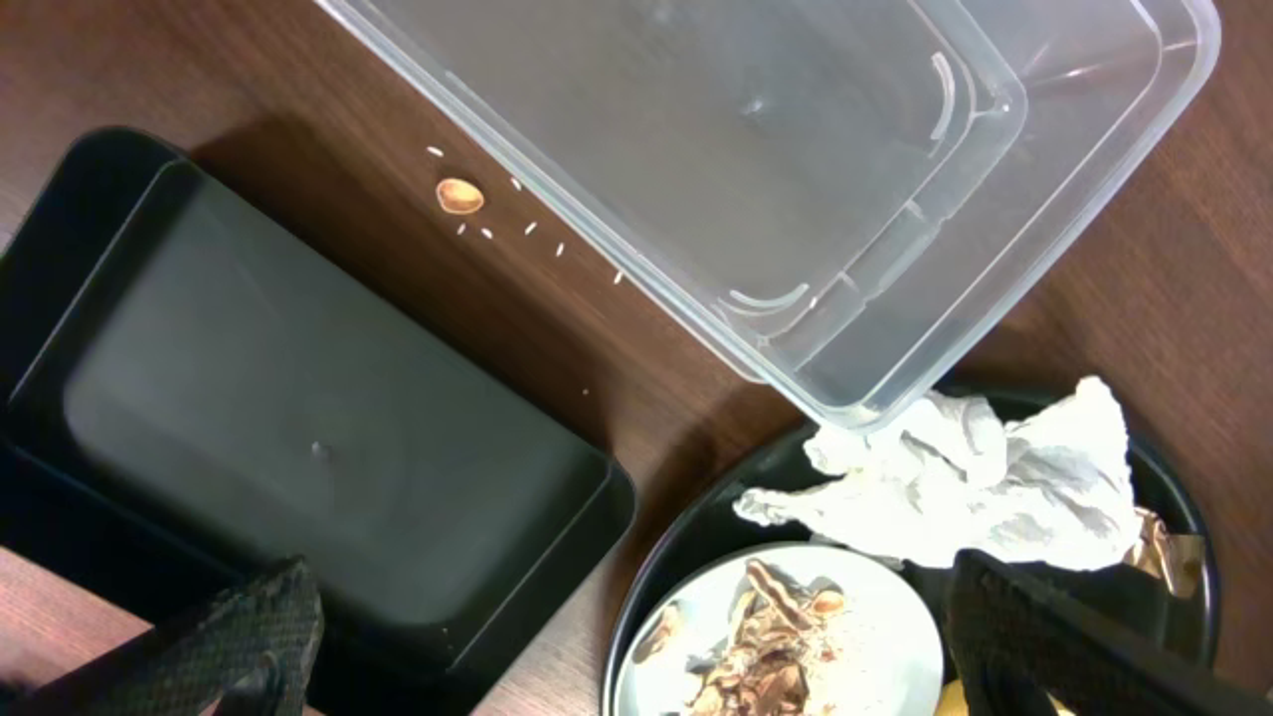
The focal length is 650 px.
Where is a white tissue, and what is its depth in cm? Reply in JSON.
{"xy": [961, 480], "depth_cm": 31.8}
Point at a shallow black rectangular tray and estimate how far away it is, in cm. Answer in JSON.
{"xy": [90, 526], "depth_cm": 30.3}
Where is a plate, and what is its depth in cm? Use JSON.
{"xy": [896, 669], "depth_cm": 36.7}
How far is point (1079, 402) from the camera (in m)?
0.319
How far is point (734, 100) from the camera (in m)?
0.299
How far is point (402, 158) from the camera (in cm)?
29.2
